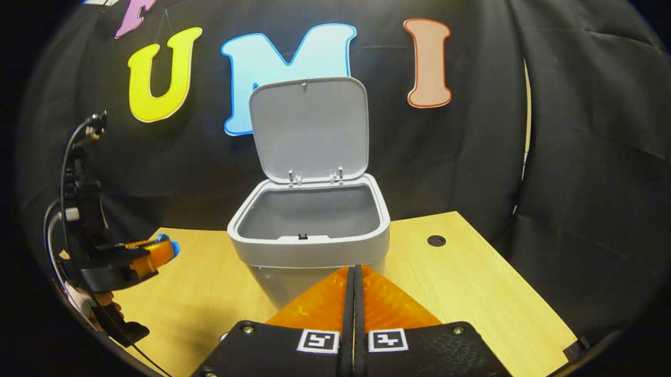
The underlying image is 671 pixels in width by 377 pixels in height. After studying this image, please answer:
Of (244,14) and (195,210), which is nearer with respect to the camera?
(244,14)

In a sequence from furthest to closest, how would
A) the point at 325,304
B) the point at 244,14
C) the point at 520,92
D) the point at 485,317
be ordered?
1. the point at 520,92
2. the point at 244,14
3. the point at 485,317
4. the point at 325,304

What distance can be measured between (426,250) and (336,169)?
14.23 inches

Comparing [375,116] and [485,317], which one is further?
[375,116]

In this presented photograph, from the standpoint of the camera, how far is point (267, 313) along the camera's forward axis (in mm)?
401

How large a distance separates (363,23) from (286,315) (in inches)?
25.17

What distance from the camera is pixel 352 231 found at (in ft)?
1.49

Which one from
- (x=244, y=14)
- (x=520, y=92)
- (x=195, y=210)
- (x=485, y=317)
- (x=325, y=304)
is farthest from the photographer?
(x=195, y=210)

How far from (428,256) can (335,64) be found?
58.6 centimetres

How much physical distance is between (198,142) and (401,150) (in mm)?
568

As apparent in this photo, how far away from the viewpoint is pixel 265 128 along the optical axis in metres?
0.35

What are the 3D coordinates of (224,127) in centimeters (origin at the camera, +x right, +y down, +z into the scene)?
(-28.9, -17.1, 52.2)

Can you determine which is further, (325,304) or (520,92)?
(520,92)

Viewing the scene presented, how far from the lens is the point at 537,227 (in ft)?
1.56

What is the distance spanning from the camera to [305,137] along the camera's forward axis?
1.187 feet

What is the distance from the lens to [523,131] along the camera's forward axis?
490mm

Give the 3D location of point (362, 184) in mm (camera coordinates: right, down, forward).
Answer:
(46, -7, 387)

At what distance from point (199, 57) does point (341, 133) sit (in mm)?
497

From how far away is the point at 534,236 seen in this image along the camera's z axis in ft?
1.59

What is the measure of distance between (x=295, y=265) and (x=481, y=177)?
25.04 inches

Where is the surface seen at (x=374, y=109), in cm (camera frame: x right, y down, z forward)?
(9.7, -22.5, 53.9)

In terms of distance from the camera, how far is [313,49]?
0.45 m

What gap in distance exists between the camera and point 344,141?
364mm
